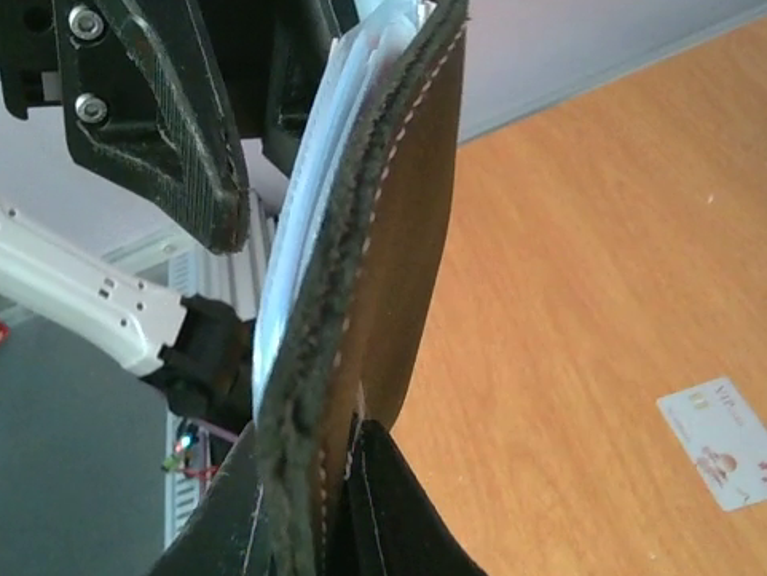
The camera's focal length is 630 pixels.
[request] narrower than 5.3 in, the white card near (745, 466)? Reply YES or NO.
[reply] YES
